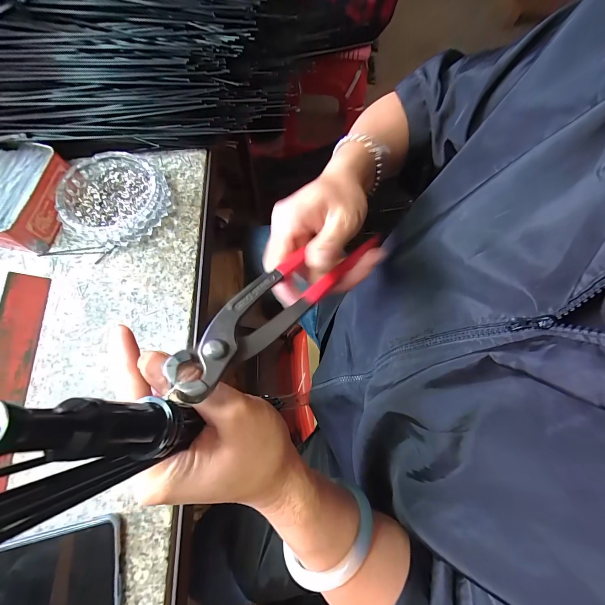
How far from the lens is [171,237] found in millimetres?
361

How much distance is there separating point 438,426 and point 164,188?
15.50 inches

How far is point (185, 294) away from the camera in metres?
0.338

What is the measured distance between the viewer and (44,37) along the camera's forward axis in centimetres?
32.5

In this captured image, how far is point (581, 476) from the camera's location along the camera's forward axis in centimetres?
13.5

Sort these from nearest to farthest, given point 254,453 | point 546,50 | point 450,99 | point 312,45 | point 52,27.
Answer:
point 254,453
point 546,50
point 450,99
point 52,27
point 312,45

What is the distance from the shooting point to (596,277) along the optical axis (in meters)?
0.149

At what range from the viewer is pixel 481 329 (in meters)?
0.196

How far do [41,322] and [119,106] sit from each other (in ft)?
0.879

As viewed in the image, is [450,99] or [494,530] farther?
[450,99]

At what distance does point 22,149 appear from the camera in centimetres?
34.4

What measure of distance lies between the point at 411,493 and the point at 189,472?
169mm

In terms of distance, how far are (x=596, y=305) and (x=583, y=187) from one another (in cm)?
7.5

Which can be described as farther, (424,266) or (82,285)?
(82,285)

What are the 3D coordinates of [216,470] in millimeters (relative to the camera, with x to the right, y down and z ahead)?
(-42, 81, 140)

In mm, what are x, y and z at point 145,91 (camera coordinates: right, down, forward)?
(-188, -253, 346)

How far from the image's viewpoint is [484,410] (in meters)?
0.176

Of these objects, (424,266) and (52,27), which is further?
(52,27)

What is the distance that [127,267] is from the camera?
1.139 ft

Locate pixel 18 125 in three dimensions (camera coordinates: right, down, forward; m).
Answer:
(-0.324, -0.203, 0.331)

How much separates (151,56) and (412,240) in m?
0.370

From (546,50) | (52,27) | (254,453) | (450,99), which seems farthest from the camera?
(52,27)

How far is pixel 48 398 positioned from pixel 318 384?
30.5 cm
